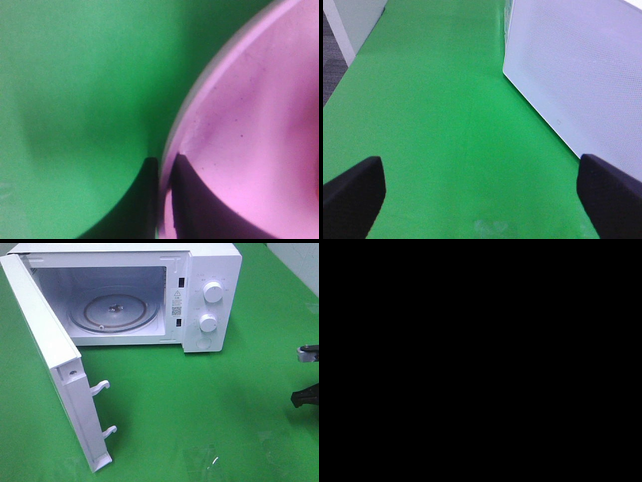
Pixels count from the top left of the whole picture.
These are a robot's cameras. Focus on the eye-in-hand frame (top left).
The surface at (112,184) and the surface at (233,55) differ in depth, and the closer of them is the surface at (233,55).
The straight-line distance between the pinkish round plate seen at (259,124) and the surface at (228,65) is 4 centimetres.
The straight-line distance between the surface at (56,41) and the surface at (224,136) is 9 centimetres.
The distance between the lens and the pinkish round plate seen at (259,124) is 12 centimetres.
The distance from the camera to the surface at (228,65) comes out to 11 centimetres.
The depth of the surface at (56,41) is 11 centimetres.
From the lens, the surface at (14,98) is about 11 centimetres away.
The depth at the surface at (224,136) is 12 centimetres.
